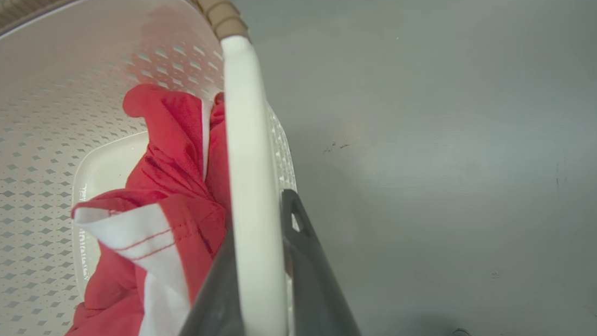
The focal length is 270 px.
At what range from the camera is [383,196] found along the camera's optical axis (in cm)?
33.5

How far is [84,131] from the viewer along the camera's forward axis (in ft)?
0.764

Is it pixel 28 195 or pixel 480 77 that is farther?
pixel 480 77

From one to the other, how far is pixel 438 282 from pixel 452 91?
0.225 m

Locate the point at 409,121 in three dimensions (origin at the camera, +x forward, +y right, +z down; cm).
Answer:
(33.6, 13.3, -5.5)

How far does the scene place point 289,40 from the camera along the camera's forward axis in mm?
364

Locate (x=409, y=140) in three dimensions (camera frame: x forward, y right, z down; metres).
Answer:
(0.333, 0.133, -0.033)

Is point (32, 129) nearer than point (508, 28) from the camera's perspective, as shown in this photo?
Yes

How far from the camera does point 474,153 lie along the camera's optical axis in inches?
12.32

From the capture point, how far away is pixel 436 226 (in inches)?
12.56

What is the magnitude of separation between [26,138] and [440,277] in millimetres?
438

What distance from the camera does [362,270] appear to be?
0.335 metres

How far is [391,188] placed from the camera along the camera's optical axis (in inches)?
13.14

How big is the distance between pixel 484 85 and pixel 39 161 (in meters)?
0.467

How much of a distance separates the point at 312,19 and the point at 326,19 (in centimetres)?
1.8

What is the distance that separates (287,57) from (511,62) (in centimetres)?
26.3

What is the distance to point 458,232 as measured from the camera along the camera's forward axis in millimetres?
311

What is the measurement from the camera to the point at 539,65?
1.030 feet

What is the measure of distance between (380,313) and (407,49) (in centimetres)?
33.0

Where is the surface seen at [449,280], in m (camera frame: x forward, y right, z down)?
(0.306, 0.175, 0.130)

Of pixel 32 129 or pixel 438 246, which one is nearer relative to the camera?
pixel 32 129
